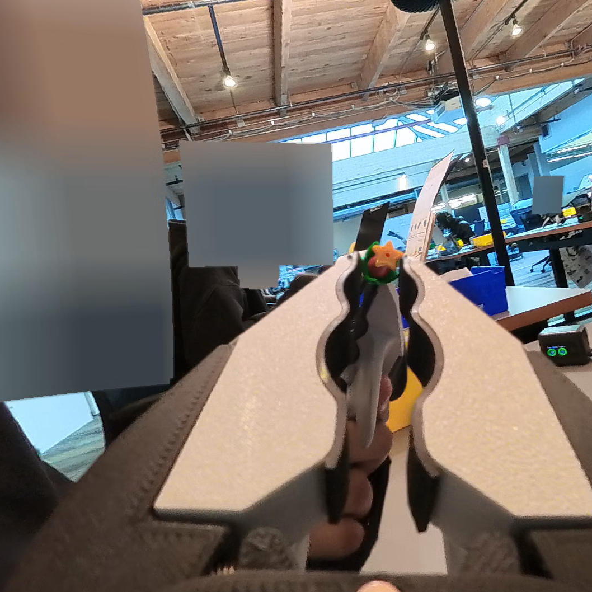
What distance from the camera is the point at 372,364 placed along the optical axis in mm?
181

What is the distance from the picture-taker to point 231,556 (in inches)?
2.52

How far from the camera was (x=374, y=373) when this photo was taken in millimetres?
180

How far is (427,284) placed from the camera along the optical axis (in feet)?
0.368

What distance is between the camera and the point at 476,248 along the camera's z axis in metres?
4.322

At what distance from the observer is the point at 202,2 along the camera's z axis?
3.641 metres

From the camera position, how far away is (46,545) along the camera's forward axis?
6.7cm

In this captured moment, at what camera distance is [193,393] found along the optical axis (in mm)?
88

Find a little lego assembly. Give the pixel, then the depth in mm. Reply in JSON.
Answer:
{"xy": [381, 262], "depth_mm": 142}
